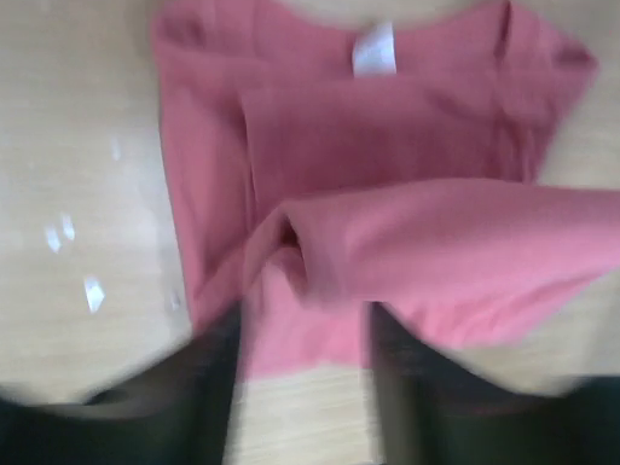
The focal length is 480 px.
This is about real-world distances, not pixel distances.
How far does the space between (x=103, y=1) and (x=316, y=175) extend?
13.6 centimetres

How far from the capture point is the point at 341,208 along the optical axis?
0.789 feet

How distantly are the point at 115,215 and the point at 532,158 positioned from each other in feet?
0.929

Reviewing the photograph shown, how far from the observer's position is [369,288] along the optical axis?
0.779ft

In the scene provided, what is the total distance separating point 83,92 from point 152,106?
3.2 cm

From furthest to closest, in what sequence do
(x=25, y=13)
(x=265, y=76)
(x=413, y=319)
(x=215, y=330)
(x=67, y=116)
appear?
(x=413, y=319), (x=265, y=76), (x=67, y=116), (x=25, y=13), (x=215, y=330)

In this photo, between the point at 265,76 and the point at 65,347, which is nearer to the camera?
the point at 265,76

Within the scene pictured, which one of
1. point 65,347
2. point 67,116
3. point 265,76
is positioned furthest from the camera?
point 65,347

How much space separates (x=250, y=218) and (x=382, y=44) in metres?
0.123

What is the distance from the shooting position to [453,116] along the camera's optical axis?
0.992 feet

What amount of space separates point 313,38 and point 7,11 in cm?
14.0

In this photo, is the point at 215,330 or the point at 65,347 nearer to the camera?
the point at 215,330

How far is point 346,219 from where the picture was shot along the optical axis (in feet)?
0.777

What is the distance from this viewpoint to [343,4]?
9.89 inches

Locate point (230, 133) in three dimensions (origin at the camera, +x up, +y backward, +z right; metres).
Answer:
(0.053, -0.258, -0.043)

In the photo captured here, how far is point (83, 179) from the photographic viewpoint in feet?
0.811

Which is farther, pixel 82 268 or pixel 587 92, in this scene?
pixel 587 92

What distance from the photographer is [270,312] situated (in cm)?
27.6

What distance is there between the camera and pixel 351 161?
0.287m

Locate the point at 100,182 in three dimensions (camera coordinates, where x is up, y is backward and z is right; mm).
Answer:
(26, -251, -110)

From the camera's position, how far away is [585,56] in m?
0.319

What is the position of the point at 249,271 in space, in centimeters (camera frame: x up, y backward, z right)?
(-2.2, -26.4, -3.3)

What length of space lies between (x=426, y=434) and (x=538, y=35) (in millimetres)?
309
